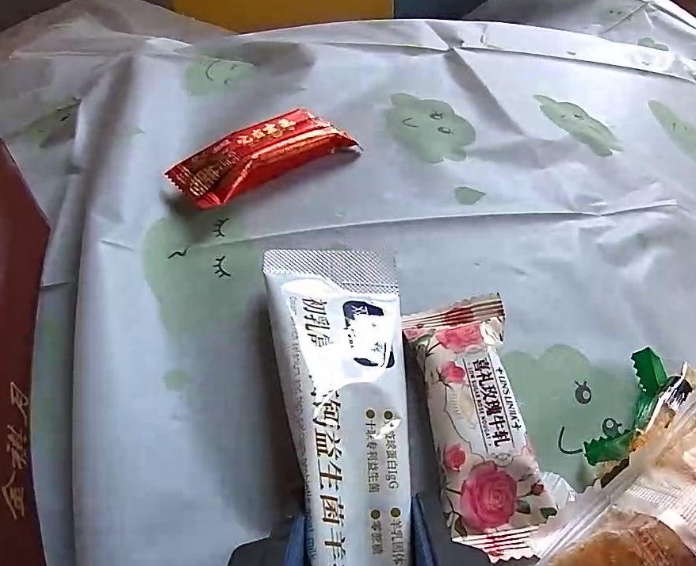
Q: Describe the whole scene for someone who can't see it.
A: Several wrapped snacks lie on a creased, pale sheet printed with green smiling cartoon shapes. There is a shiny red wrapper, a white sachet with Chinese writing, a flower-patterned packet and some clear and green wrapping at the right. A dark red item with gold characters stands at the left edge, and dark gripper jaws reach in from the bottom.
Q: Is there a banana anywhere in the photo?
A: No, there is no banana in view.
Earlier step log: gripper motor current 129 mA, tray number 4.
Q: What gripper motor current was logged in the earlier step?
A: 129 mA
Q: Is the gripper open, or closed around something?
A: Closed around the white sachet
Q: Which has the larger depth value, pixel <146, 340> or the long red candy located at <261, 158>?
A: The long red candy located at <261, 158>
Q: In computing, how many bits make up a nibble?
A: Four bits
